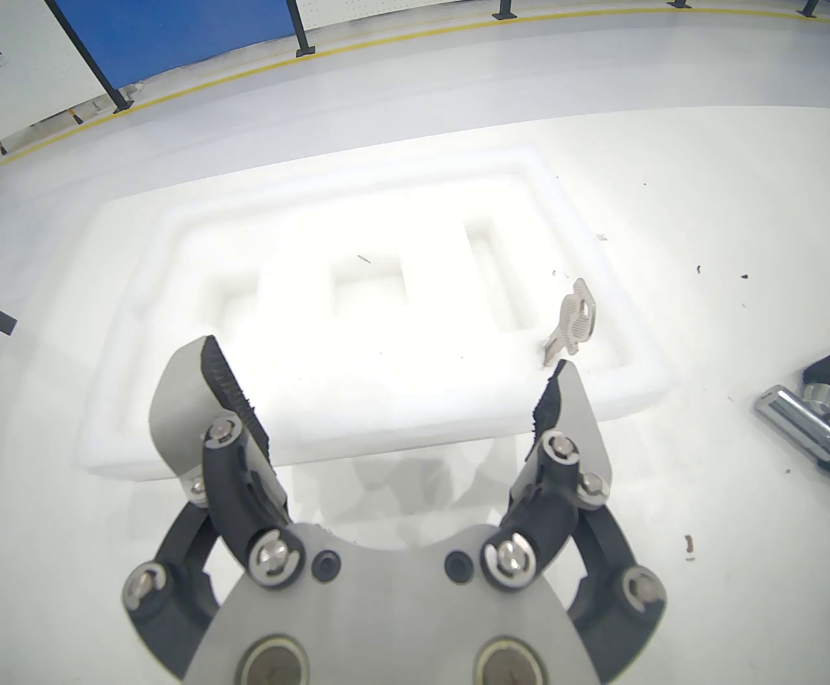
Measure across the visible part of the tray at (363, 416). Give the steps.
Actual span ~ 30.3 cm
Edges: (107, 336), (613, 268)
Span in pixels = sqrt((613 - 107)**2 + (336 - 268)**2) = 511 px
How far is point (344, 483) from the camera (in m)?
0.17
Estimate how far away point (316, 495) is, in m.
0.17
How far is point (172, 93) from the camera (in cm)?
51.8
